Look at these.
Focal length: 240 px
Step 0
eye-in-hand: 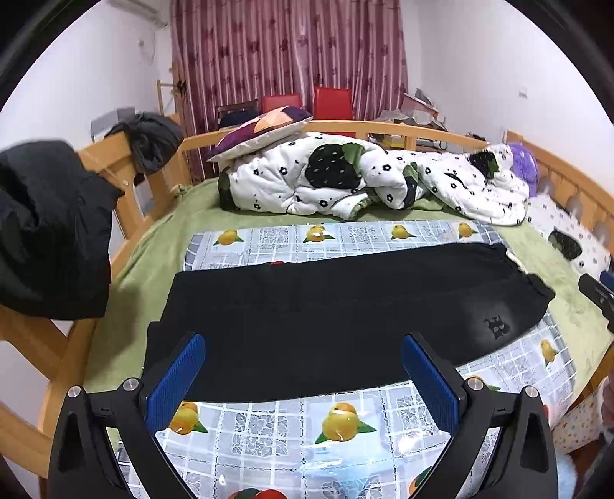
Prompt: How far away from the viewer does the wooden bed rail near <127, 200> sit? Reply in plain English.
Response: Around 58.6 cm.

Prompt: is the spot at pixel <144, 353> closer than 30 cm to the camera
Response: no

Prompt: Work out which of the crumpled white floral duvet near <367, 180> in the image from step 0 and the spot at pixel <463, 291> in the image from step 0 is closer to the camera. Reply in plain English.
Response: The spot at pixel <463, 291> in the image from step 0 is nearer the lens.

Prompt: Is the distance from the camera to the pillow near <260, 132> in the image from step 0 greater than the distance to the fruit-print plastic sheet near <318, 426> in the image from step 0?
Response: yes

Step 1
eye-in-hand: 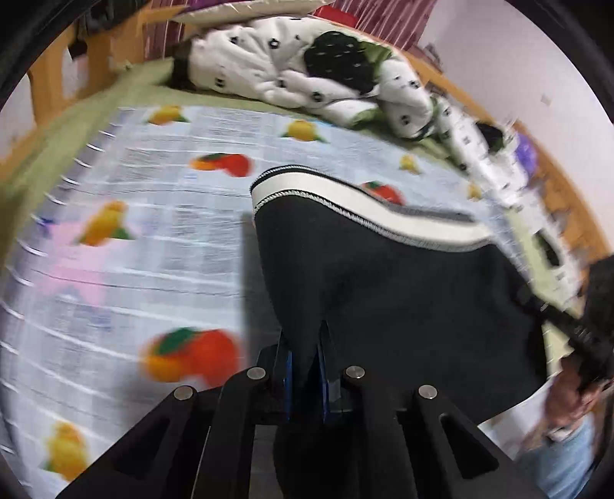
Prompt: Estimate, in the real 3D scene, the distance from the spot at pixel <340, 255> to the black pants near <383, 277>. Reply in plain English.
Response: Best guess: 4.2 cm.

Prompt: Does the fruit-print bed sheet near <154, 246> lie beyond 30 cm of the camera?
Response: no

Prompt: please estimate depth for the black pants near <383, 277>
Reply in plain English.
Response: Estimated at 16.6 cm.

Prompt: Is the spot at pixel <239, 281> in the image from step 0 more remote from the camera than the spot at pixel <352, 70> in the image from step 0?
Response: no

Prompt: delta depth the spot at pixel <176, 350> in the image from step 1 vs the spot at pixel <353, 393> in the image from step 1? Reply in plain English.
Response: By about 8.6 cm.

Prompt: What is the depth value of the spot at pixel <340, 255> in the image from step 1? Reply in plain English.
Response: Close to 14.9 cm.

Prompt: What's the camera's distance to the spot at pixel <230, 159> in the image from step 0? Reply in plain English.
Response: Estimated at 72.4 cm.

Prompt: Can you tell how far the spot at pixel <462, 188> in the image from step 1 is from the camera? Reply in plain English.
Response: About 49.2 cm from the camera.

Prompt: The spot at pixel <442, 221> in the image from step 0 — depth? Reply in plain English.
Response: Approximately 67.3 cm.

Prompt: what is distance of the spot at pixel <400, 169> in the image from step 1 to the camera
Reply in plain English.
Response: Around 41.8 cm.

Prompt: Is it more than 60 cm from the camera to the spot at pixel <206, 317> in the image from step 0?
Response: no

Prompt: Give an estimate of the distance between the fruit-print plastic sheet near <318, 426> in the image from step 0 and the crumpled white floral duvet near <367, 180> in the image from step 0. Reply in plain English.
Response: roughly 65.2 cm

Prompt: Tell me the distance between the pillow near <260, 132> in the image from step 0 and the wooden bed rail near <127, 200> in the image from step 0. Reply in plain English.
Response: Around 49.0 cm, point to point.

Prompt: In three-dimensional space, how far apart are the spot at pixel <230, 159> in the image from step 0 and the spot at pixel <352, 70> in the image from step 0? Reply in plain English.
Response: roughly 203.1 cm

